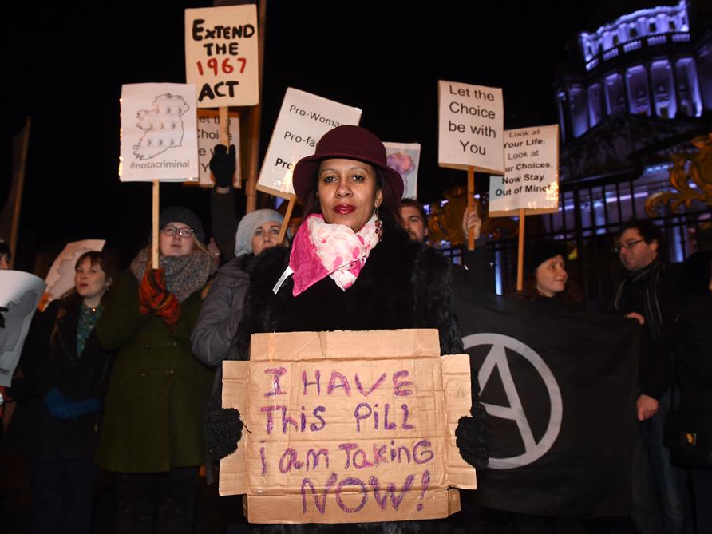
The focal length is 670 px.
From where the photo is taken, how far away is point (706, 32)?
62301 mm

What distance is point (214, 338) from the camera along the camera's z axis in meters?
3.23

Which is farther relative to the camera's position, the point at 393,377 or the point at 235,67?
the point at 235,67

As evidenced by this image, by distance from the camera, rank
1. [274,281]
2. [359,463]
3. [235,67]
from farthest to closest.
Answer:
[235,67]
[274,281]
[359,463]

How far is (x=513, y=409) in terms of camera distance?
13.9 feet

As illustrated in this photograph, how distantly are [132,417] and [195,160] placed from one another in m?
1.68

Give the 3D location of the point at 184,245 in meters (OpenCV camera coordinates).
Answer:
(-1.11, -0.14, 4.33)

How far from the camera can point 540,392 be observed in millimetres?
4257

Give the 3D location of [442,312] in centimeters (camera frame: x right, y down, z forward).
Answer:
(32, 17, 247)

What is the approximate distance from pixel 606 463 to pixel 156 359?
2847 mm

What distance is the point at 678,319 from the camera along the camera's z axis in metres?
4.31

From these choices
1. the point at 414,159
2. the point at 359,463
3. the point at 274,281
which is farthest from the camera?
the point at 414,159

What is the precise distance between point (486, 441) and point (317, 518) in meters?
0.60

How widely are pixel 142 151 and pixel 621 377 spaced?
11.3 feet

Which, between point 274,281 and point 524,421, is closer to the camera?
point 274,281

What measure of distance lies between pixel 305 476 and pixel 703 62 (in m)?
71.5

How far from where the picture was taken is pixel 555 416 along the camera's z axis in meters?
4.23

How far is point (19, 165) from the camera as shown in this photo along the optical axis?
23.1ft

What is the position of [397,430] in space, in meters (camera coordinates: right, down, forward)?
(0.14, 0.53, 2.17)

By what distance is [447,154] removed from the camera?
540 cm

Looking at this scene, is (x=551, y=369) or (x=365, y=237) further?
(x=551, y=369)

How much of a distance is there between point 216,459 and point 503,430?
250cm

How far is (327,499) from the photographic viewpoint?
214 cm
